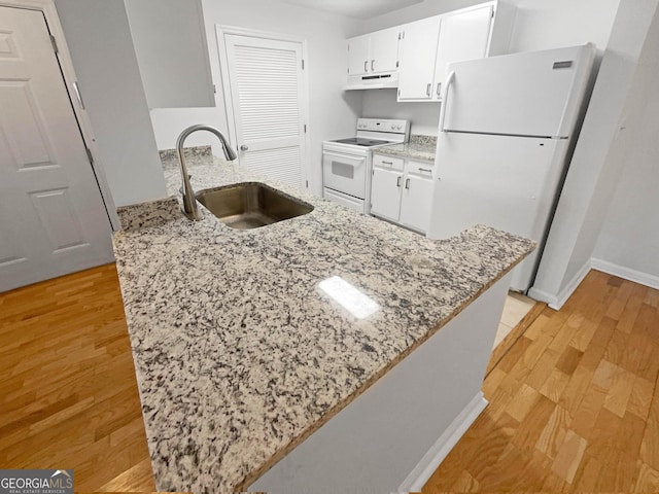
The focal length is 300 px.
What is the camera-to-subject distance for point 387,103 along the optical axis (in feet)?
12.1

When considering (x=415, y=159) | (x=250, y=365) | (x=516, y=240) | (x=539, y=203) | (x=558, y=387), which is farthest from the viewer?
(x=415, y=159)

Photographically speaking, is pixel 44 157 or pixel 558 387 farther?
pixel 44 157

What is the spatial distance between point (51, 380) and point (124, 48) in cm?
172

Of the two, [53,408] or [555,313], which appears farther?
[555,313]

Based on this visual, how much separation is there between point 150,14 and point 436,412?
1.81 metres

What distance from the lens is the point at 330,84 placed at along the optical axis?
11.9 feet

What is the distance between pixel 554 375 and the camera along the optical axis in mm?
1609

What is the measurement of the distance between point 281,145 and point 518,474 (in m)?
3.33

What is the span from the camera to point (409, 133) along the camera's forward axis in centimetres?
354

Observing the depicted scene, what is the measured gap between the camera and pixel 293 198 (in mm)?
1522

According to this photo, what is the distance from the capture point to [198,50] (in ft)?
4.26

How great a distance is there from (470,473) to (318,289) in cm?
107

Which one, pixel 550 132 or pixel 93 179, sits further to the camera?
pixel 93 179

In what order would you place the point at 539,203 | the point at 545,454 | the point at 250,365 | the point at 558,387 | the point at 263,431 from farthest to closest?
the point at 539,203 → the point at 558,387 → the point at 545,454 → the point at 250,365 → the point at 263,431

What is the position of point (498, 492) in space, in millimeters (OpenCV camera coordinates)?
(641, 930, 1145)

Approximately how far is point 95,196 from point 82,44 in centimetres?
205

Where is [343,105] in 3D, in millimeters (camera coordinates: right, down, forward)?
(177, -1808, 3859)

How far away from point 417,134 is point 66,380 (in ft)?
11.9

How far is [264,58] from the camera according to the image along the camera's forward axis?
3053 mm

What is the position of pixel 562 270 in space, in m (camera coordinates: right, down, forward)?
(1.59, 0.16, 2.06)

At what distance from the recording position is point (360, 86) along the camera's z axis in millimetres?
3545

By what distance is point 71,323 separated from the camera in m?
2.01
